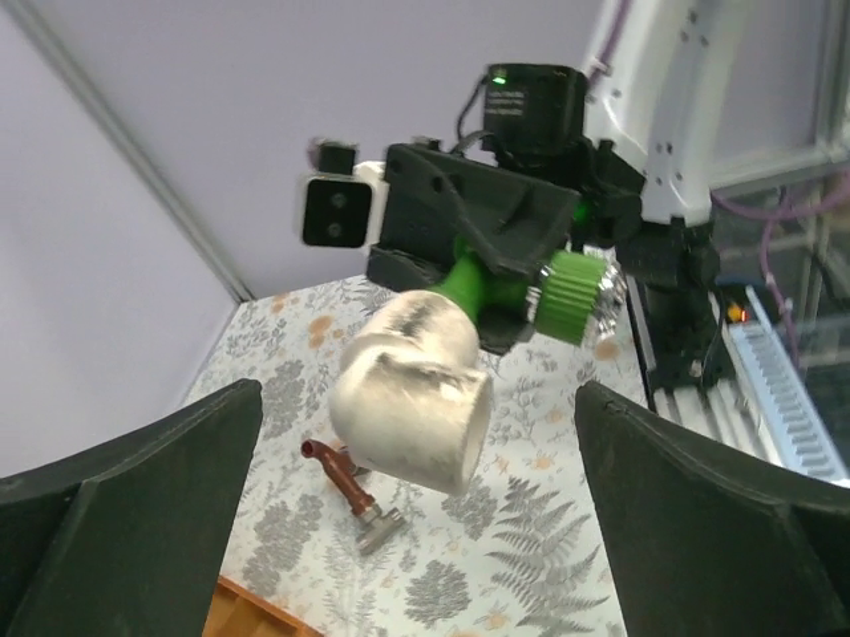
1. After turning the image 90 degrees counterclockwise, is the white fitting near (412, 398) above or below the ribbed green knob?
below
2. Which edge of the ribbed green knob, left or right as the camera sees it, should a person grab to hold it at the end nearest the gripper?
left
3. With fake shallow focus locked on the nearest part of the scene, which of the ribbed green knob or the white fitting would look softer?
the ribbed green knob
